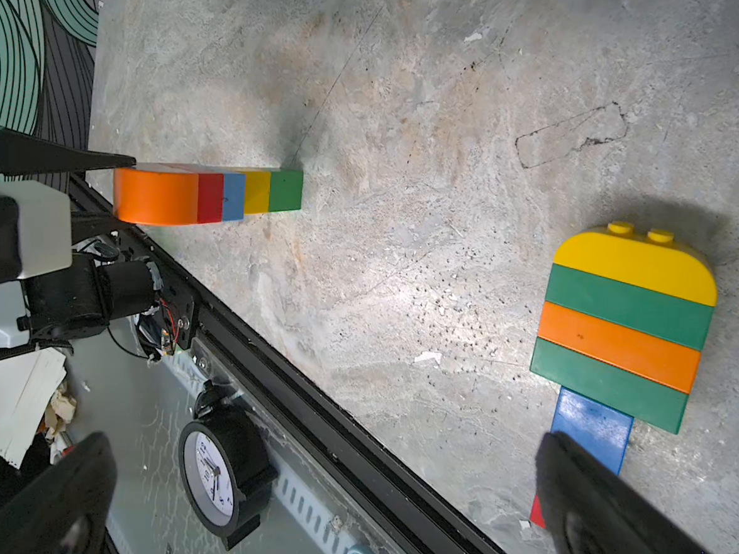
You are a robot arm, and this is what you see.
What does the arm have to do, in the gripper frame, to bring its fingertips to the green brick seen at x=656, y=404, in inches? right 6 in, down 3 in and forward 3 in
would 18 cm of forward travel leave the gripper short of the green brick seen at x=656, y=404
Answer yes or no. no
